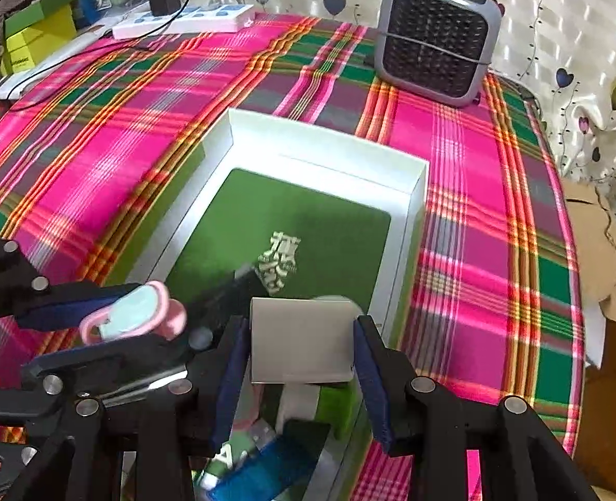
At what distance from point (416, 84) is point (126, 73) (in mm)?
354

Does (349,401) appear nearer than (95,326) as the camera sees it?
No

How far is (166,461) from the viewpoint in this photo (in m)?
0.05

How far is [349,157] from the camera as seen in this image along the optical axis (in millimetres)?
212

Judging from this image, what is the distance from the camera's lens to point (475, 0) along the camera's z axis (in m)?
0.19

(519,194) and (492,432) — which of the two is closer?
(492,432)

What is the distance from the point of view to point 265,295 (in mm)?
155

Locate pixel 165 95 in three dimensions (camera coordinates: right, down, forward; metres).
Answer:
(-0.148, -0.162, 0.282)

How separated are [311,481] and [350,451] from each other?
0.03 metres

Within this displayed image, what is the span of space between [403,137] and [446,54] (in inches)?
4.04

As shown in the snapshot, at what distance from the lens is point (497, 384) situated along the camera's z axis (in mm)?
154

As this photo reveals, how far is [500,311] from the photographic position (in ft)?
0.59

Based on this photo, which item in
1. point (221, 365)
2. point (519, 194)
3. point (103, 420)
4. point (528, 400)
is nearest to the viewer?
point (103, 420)

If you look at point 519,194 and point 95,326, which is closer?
point 95,326

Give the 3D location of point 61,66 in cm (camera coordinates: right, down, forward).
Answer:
(-43.2, -32.3, 36.2)

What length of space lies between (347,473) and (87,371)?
114 millimetres

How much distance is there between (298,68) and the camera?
31.3 centimetres

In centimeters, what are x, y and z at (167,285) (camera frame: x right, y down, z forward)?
(-8.4, 2.1, 17.7)

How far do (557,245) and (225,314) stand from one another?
0.853ft

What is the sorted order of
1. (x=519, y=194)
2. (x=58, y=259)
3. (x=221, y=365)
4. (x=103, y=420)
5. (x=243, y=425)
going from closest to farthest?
1. (x=103, y=420)
2. (x=221, y=365)
3. (x=243, y=425)
4. (x=58, y=259)
5. (x=519, y=194)

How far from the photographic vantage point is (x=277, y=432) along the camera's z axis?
0.13m

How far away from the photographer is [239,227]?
199 millimetres
